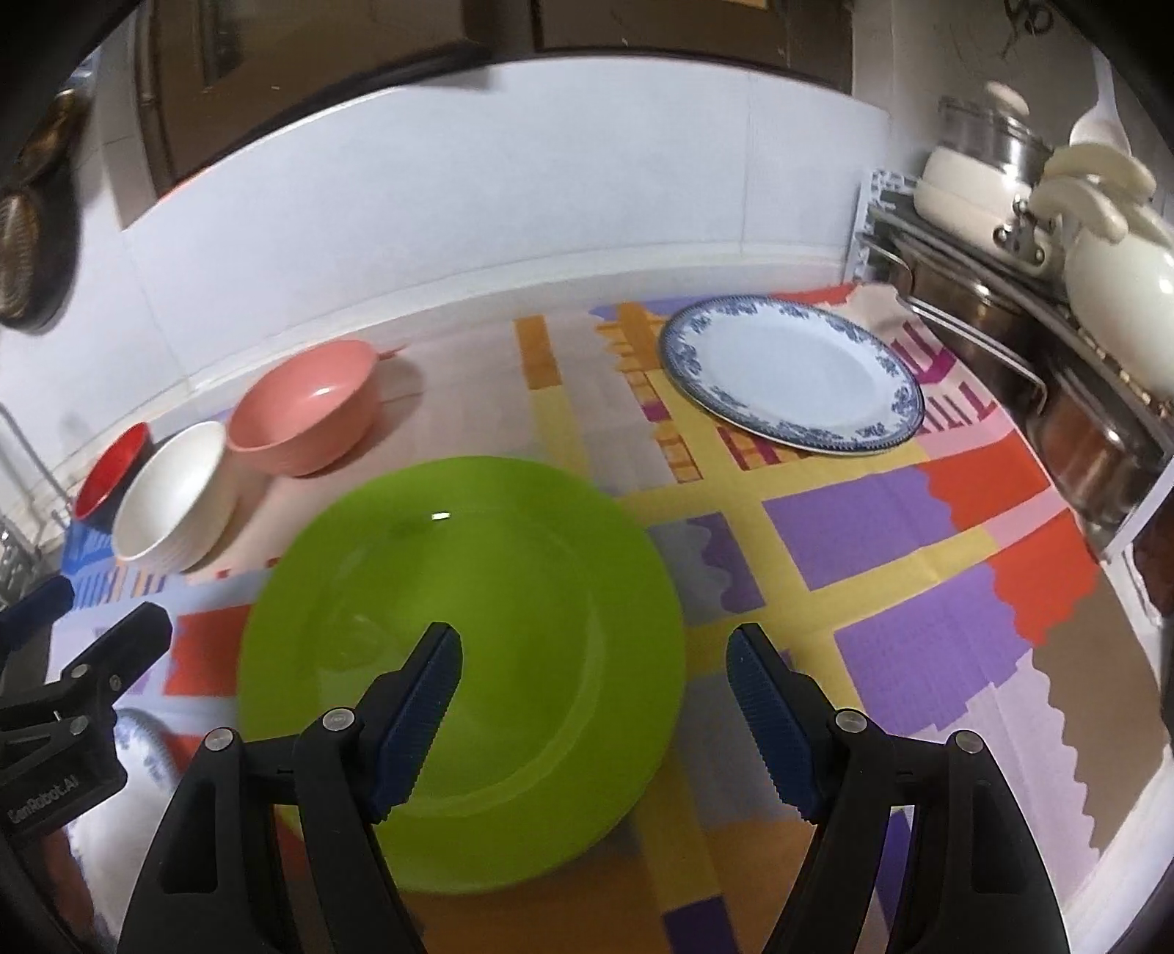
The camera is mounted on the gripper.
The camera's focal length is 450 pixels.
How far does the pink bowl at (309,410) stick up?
The pink bowl at (309,410) rises 53 mm from the countertop.

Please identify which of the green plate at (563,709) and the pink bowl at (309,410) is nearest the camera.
The nearer to the camera, of the green plate at (563,709) and the pink bowl at (309,410), is the green plate.

